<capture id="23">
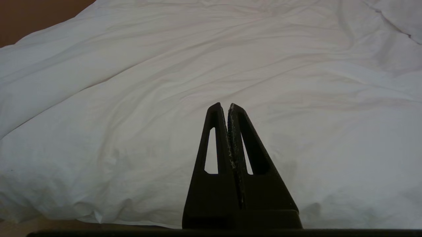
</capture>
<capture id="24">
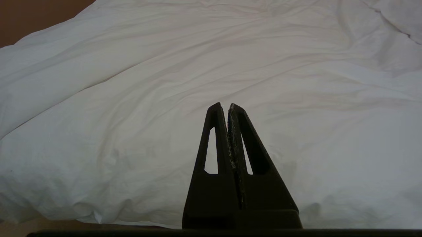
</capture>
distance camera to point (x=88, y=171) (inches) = 15
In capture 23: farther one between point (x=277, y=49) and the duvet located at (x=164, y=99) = point (x=277, y=49)
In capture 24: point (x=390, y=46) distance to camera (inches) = 25
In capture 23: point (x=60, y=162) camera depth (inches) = 15
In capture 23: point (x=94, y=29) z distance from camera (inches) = 27
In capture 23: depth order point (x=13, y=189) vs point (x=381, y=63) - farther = point (x=381, y=63)
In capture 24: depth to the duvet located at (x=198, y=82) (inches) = 18
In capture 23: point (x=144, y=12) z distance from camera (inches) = 32
